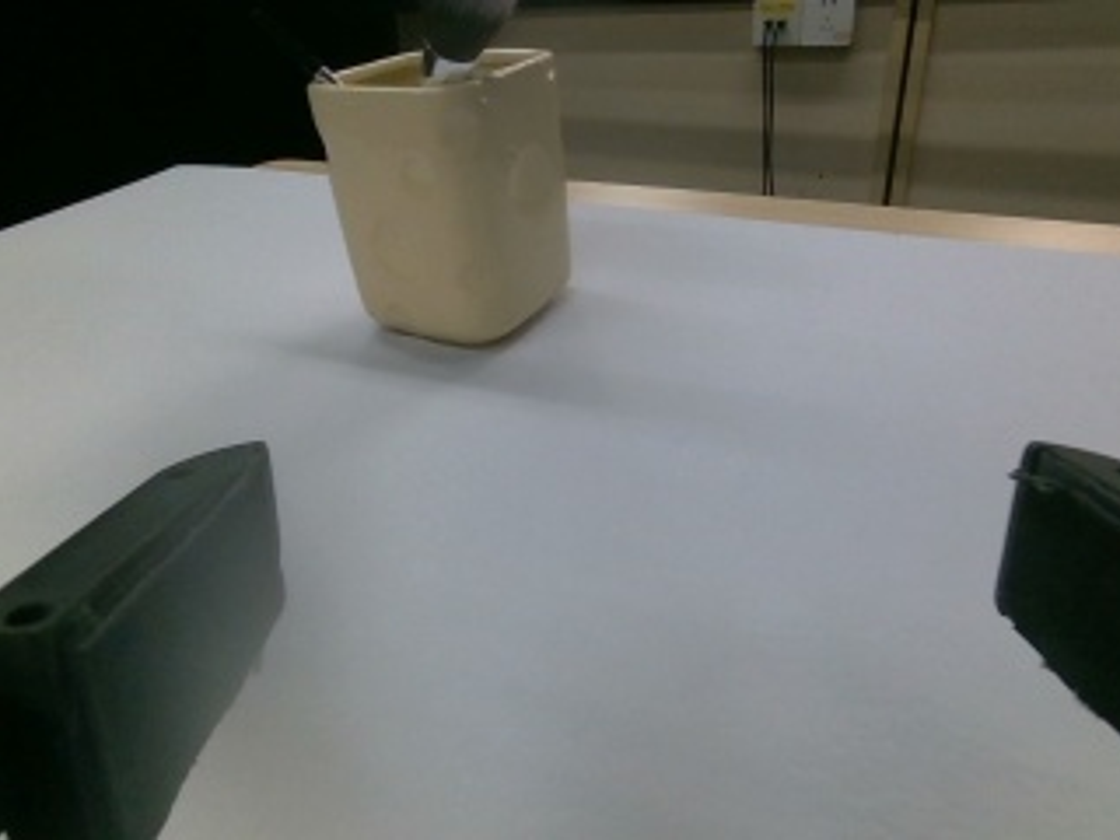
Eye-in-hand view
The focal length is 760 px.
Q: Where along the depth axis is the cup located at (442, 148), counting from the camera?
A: 11.0 in
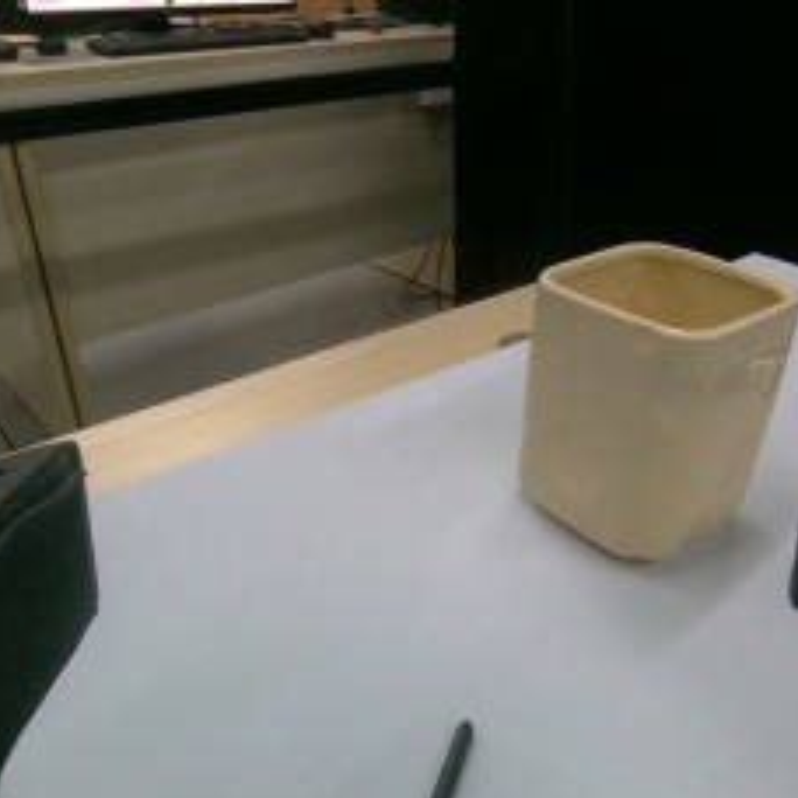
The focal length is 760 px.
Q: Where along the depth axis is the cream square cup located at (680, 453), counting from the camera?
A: 11.0 in
